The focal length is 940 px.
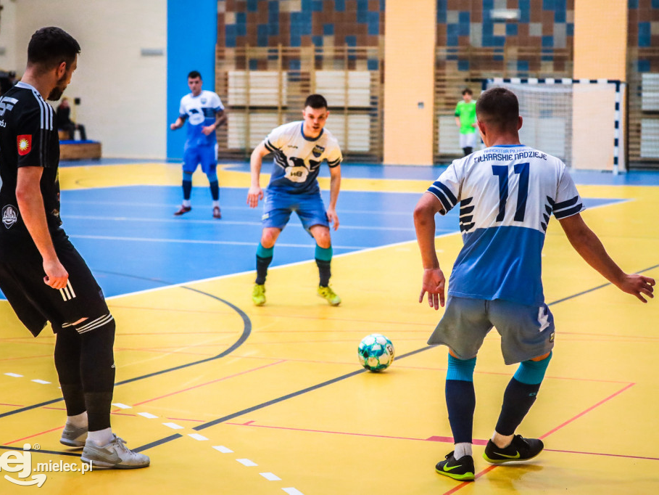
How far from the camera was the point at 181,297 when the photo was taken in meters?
8.66

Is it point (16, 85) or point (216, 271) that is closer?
point (16, 85)

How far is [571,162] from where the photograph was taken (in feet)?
92.9

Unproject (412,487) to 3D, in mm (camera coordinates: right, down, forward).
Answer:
(357, 1034, 4051)

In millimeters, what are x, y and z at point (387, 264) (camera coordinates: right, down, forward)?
(671, 197, 10860)

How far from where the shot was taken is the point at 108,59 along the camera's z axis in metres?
32.7

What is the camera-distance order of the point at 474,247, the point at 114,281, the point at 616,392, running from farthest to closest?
1. the point at 114,281
2. the point at 616,392
3. the point at 474,247

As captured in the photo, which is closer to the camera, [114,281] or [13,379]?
[13,379]

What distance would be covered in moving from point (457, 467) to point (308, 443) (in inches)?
32.9

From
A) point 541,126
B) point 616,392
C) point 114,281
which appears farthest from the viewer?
point 541,126

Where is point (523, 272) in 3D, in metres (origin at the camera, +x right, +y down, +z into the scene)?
(0.84, 0.11, 4.05)

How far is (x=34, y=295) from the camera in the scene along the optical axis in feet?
13.7

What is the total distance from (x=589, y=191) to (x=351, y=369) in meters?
15.6

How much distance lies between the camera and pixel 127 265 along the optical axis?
34.9 ft

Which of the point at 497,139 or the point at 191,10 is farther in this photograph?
the point at 191,10

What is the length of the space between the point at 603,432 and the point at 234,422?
1918 millimetres

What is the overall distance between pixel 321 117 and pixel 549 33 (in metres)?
22.0

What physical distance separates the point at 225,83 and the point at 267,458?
92.7ft

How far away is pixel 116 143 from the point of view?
3337 cm

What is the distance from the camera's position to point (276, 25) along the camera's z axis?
3093 centimetres

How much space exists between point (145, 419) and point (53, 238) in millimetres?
1322

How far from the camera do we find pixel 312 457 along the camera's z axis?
14.5 feet

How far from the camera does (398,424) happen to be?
499 cm
